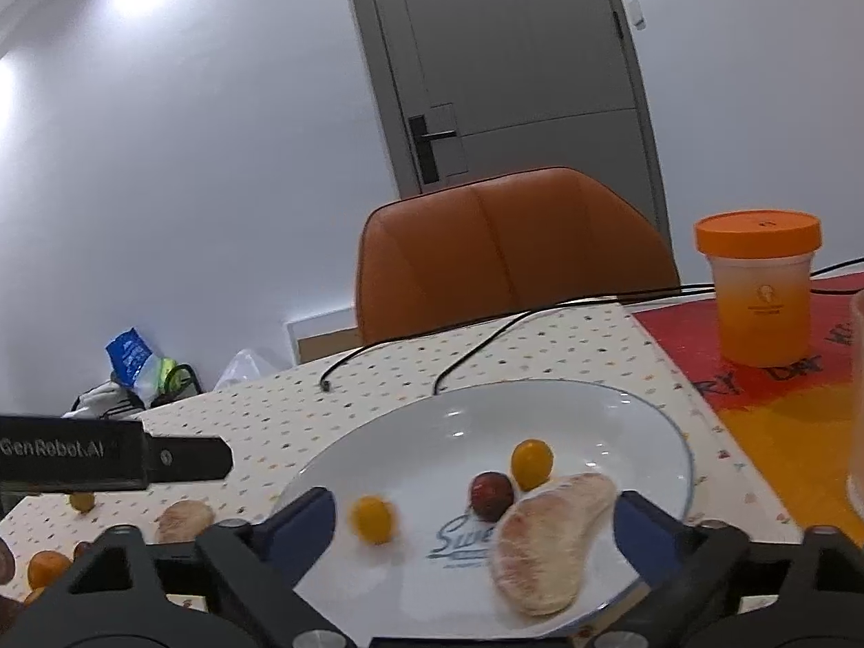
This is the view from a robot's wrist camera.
- I'd like to know the width of the peeled pomelo segment at [551, 549]. Use a full sentence.
- In reality, the peeled pomelo segment at [551, 549] is 43 mm wide.
- Camera-to-orange-lidded jar at [761, 287] range? Use a full sentence.
- In this image, the depth of the orange-lidded jar at [761, 287] is roughly 324 mm.
- depth from camera for the dark red fruit at [492, 494]
Use a full sentence.
- From where the picture was taken, the dark red fruit at [492, 494] is about 250 mm away.
- What distance separates the white plate at [657, 435] from the camera? Use a full sentence.
- The white plate at [657, 435] appears at a camera distance of 242 mm.
